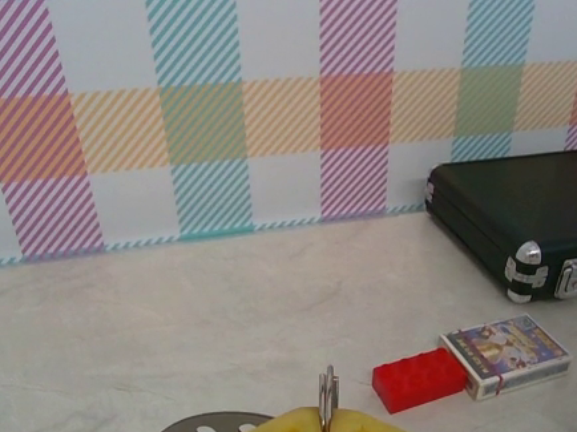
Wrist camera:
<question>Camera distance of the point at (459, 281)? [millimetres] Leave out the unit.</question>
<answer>516</answer>
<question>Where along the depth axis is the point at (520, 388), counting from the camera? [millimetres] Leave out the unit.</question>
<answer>385</answer>
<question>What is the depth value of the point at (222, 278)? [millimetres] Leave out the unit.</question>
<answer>534</answer>
